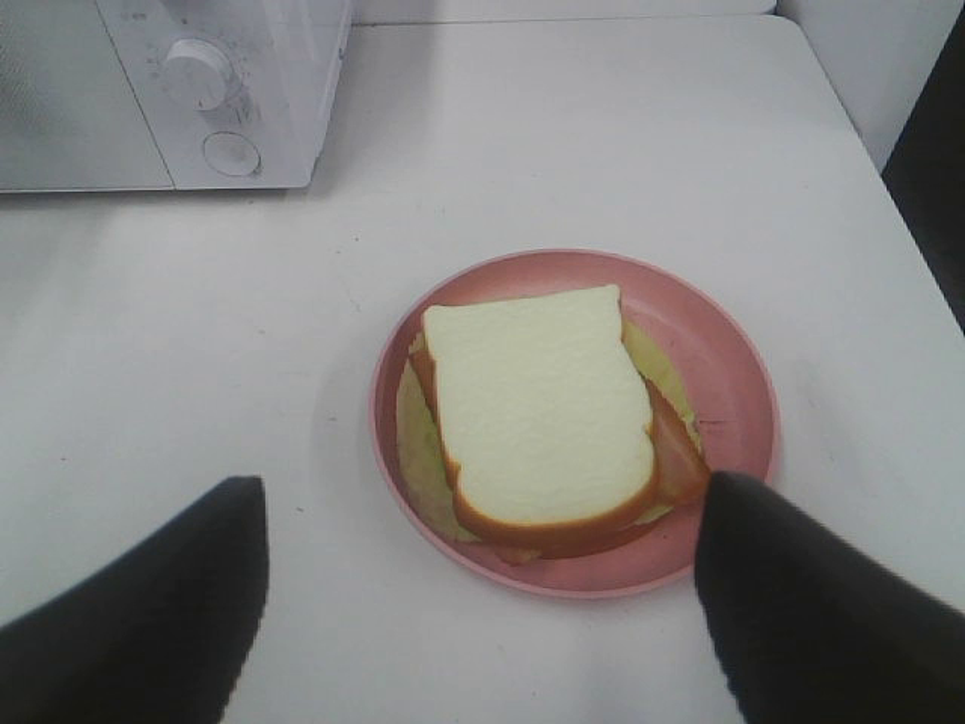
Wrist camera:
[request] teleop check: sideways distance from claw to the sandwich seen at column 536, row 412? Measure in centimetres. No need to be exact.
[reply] My estimate is 3 cm right.
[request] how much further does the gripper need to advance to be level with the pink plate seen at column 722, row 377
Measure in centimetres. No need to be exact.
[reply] Estimated 27 cm.
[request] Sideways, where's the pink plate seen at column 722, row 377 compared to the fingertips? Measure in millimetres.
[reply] That's 135 mm right.
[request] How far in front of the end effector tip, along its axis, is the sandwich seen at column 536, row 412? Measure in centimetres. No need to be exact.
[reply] It's 21 cm.
